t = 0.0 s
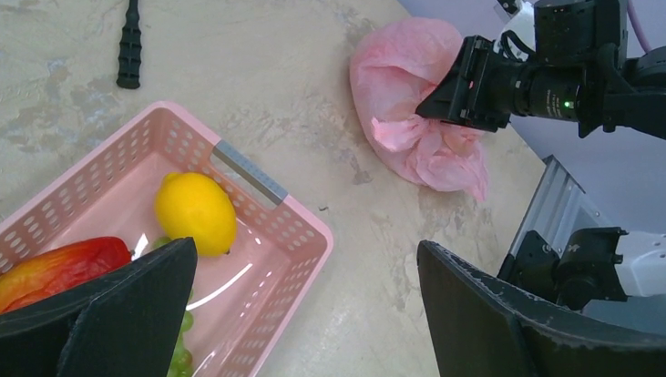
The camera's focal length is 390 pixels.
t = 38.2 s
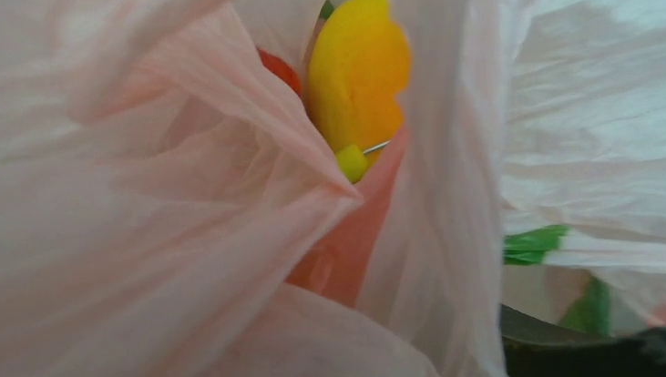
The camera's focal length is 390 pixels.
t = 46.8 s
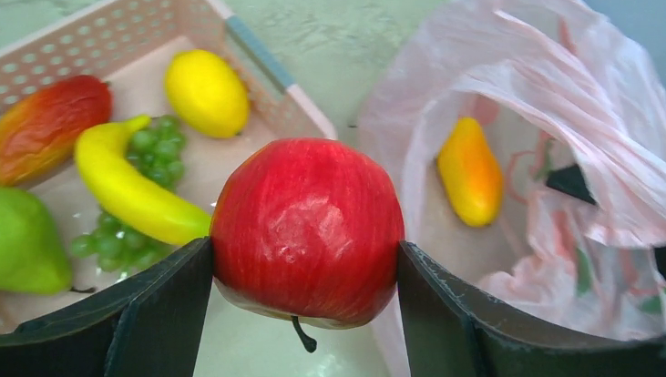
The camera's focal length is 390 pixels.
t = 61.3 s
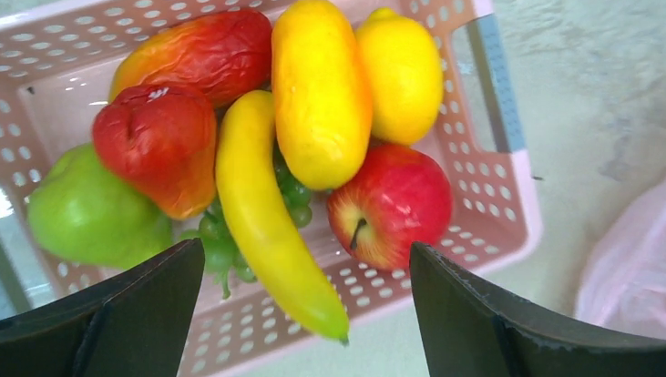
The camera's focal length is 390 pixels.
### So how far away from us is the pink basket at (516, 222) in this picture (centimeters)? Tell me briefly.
Roughly 24.7 cm.

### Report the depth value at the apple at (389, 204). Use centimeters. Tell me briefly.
Roughly 22.5 cm.

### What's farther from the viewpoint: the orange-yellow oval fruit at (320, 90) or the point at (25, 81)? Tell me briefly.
The point at (25, 81) is further away.

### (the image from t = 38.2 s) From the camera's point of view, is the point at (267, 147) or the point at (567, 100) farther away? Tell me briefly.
The more distant is the point at (567, 100).

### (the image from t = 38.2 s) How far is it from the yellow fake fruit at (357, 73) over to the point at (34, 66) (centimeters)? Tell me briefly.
Straight line: 15.5 cm.

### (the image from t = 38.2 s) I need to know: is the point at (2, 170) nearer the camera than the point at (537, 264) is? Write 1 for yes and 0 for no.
1

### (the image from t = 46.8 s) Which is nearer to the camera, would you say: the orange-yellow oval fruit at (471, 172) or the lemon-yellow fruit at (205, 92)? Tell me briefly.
That would be the lemon-yellow fruit.

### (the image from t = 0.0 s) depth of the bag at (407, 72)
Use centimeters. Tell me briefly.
Looks like 53.4 cm.

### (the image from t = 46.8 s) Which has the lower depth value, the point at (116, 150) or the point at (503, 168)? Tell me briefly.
Closer: the point at (116, 150)

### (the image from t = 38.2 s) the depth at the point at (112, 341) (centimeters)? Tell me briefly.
Roughly 6.9 cm from the viewpoint.

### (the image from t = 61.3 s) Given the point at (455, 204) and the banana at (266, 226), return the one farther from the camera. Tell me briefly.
The point at (455, 204), by depth.

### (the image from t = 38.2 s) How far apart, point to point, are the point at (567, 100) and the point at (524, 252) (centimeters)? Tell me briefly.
11.4 cm or so.

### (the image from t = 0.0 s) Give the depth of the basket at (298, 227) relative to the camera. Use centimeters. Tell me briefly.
Approximately 38.0 cm.

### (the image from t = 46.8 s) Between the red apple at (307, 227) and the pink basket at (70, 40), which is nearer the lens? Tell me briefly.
Closer: the red apple

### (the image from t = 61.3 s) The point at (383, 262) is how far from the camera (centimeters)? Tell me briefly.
It's roughly 24.1 cm from the lens.

